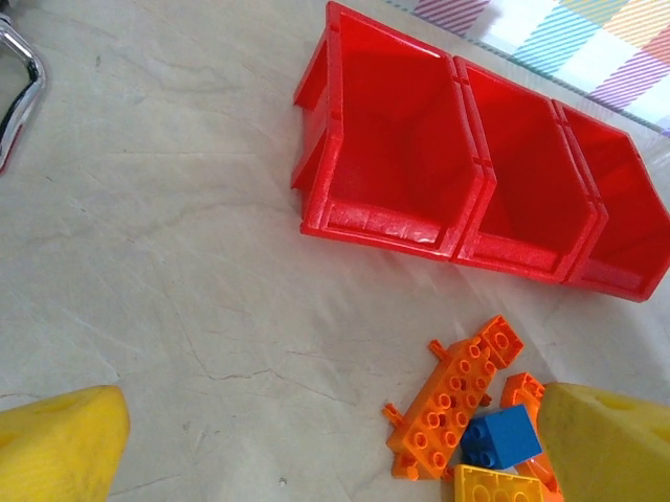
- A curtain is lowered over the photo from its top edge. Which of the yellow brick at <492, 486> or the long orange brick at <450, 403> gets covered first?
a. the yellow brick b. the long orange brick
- b
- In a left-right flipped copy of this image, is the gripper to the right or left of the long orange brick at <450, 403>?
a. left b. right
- b
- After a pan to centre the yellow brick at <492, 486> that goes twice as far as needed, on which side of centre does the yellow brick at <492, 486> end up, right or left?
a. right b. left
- b
